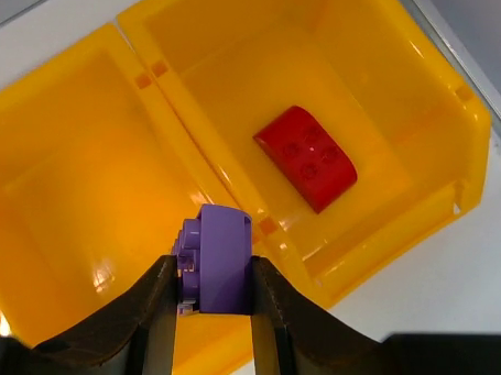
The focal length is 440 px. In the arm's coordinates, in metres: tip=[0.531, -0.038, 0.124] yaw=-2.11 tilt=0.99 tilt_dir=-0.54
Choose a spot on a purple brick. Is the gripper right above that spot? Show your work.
Purple brick: at (219, 255)
Going straight down, the gripper lands at: (213, 266)
Gap right in the image ≈ 0.002 m
Gap up in the image ≈ 0.003 m
Image right, in the arm's axes = (cos(yaw), sin(yaw)) = (cos(-2.11), sin(-2.11)) = (-0.513, -0.858)
Image up, in the arm's axes = (-sin(yaw), cos(yaw)) = (0.858, -0.513)
Move = gap right × image right + gap up × image up = 0.002 × (-0.513, -0.858) + 0.003 × (0.858, -0.513) = (0.002, -0.003) m
New position = tip + move = (0.531, -0.038) + (0.002, -0.003) = (0.533, -0.041) m
Distance to move = √(0.002² + (-0.003)²) = 0.004 m
Lined up (within 0.02 m)? 0.004 < 0.02, so yes
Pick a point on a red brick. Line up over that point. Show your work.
Red brick: at (305, 158)
Going straight down, the gripper lands at: (213, 266)
Gap right in the image ≈ 0.053 m
Gap up in the image ≈ 0.062 m
Image right, in the arm's axes = (cos(yaw), sin(yaw)) = (cos(-2.11), sin(-2.11)) = (-0.513, -0.858)
Image up, in the arm's axes = (-sin(yaw), cos(yaw)) = (0.858, -0.513)
Move = gap right × image right + gap up × image up = 0.053 × (-0.513, -0.858) + 0.062 × (0.858, -0.513) = (0.026, -0.077) m
New position = tip + move = (0.531, -0.038) + (0.026, -0.077) = (0.557, -0.115) m
Distance to move = √(0.026² + (-0.077)²) = 0.081 m
Lined up to begin with (within 0.02 m)? 0.081 ≥ 0.02, so no
